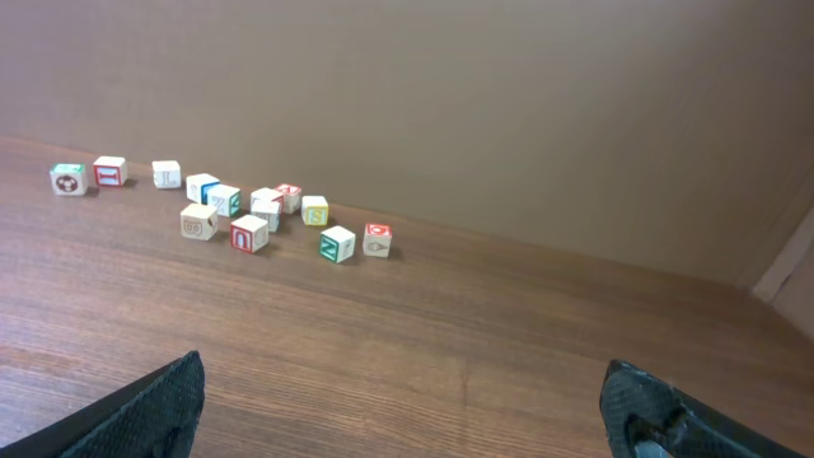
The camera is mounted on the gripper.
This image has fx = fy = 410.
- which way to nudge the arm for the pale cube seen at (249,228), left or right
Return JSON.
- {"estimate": "left"}
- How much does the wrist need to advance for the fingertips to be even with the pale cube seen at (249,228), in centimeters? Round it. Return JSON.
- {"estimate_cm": 34}
